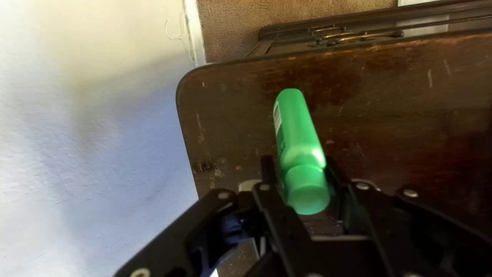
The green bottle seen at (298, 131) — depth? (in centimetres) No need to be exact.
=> 17 cm.
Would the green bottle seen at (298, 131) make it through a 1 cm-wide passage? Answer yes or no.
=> no
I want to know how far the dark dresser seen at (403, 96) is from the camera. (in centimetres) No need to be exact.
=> 21 cm from the camera.
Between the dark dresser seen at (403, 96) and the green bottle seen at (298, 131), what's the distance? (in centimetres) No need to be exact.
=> Straight line: 10 cm.
